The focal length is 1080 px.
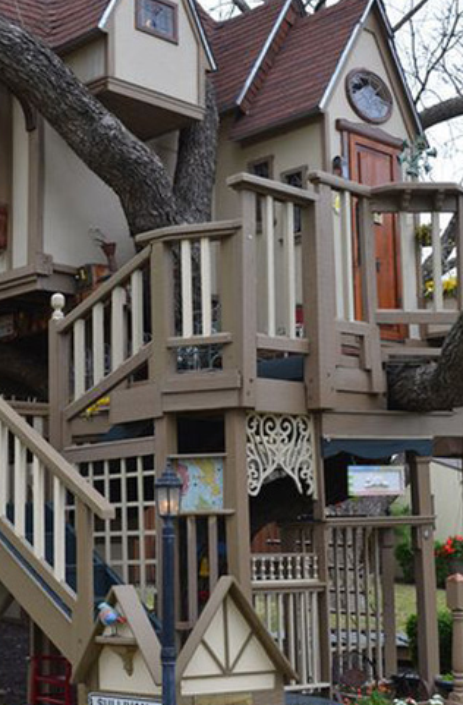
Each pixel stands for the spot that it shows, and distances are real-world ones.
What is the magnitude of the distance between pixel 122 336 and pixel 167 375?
82 cm

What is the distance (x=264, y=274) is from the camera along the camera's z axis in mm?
9783

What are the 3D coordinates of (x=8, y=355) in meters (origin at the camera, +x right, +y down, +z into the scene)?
(-2.49, 0.03, 11.90)

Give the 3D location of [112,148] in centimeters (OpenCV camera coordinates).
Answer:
(-106, -181, 960)

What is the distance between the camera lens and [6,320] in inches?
454

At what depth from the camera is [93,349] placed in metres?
8.74

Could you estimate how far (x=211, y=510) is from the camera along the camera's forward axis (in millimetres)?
7348

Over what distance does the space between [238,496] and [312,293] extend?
62.8 inches

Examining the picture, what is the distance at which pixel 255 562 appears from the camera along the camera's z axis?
8152 millimetres

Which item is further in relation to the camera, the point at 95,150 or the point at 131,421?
the point at 95,150

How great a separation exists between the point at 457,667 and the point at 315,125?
5.84 m

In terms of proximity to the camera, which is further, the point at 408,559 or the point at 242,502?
the point at 408,559

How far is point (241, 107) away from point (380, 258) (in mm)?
2506

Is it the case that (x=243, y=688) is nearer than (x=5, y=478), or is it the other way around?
(x=243, y=688)

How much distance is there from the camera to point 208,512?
7.33 meters

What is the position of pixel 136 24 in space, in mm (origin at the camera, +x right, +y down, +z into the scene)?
(-920, -3187, 10517)

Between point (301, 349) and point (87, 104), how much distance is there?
10.7 feet

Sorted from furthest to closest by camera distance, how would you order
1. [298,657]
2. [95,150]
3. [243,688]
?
[95,150] > [298,657] > [243,688]

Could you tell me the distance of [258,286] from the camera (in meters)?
9.20

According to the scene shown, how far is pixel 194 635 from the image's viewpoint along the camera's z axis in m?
6.37

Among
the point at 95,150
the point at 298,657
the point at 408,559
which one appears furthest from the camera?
the point at 408,559

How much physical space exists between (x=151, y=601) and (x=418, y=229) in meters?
4.03

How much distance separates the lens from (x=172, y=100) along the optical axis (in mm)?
10667
